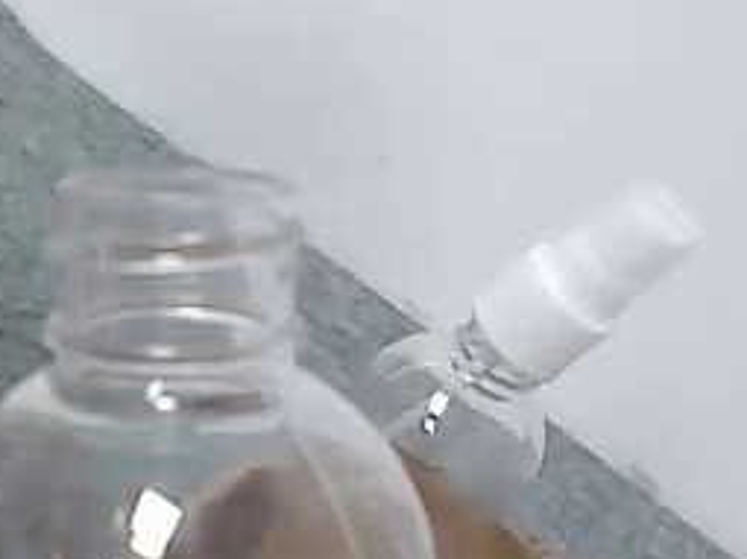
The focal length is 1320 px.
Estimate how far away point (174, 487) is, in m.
0.116
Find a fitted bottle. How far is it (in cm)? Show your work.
Pixel: (455, 399)
Edges: (428, 465), (589, 217)
Size in the image = √((589 - 428)² + (465 - 217)²) = 296 px
Real size ≈ 6.5 cm
Depth = focal length × real size / size in the image = 1320 × 6.5 / 296 = 29.0 cm
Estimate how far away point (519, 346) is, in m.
0.266
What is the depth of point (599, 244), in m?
0.255
